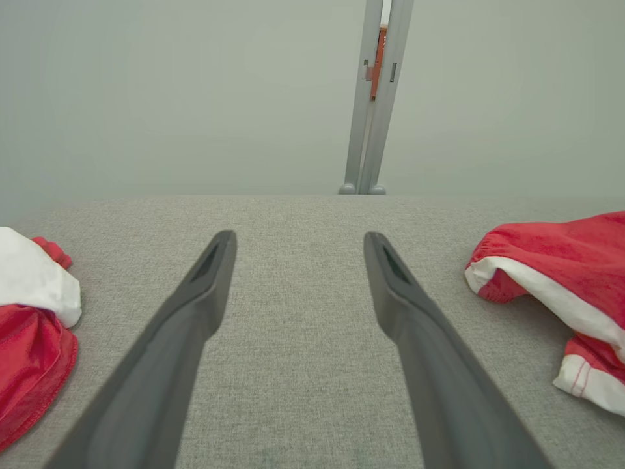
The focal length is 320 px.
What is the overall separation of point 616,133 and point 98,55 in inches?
42.65

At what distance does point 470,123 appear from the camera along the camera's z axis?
67.5cm

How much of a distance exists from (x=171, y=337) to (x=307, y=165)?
2.167 ft

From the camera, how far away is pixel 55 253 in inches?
10.12

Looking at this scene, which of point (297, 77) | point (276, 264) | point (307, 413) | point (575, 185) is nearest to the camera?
point (307, 413)

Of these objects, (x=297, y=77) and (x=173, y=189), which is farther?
(x=173, y=189)

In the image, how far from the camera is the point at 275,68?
582 millimetres

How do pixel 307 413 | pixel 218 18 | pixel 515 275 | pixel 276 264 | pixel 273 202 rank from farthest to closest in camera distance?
pixel 218 18 → pixel 273 202 → pixel 276 264 → pixel 515 275 → pixel 307 413

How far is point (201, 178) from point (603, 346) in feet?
2.216

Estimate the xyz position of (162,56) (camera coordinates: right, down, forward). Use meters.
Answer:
(-0.274, -0.326, 0.547)

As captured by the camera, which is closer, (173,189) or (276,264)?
(276,264)

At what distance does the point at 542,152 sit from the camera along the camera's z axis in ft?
2.387

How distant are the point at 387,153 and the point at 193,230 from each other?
1.640 ft

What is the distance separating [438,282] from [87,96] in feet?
2.245

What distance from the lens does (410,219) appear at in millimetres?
379

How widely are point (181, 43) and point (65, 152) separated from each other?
34.2 centimetres

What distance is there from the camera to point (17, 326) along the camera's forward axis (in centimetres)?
18.5

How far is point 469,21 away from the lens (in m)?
0.566

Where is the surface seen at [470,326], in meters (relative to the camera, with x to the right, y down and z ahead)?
(0.118, 0.069, 0.247)

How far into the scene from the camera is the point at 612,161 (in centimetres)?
75.7

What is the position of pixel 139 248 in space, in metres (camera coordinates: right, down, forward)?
(-0.169, 0.014, 0.299)

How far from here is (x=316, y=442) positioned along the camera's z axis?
0.178 m

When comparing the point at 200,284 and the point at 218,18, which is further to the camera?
the point at 218,18
